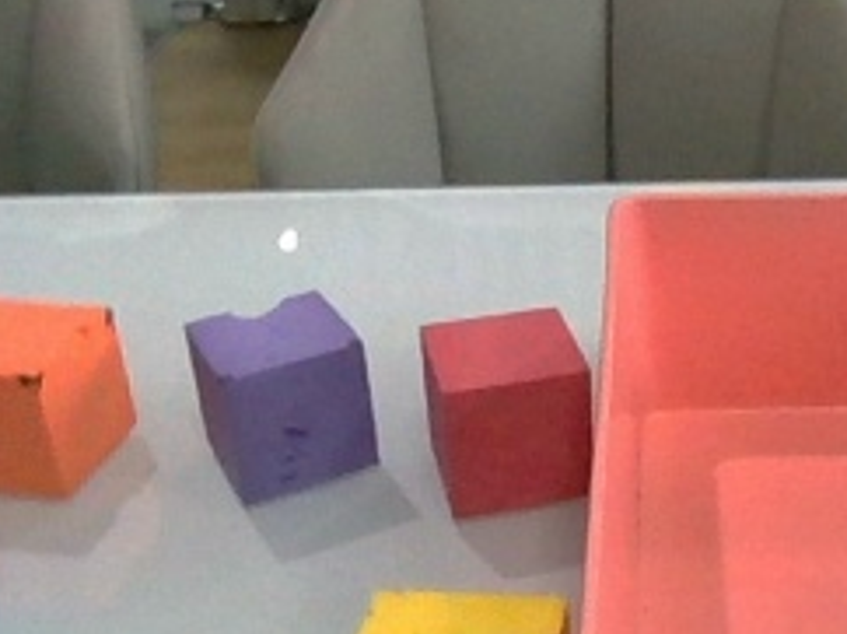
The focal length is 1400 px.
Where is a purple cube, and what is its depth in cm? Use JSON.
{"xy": [288, 404], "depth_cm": 56.2}
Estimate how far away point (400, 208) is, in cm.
85.4
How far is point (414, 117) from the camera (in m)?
1.01
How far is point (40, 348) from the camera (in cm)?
57.1
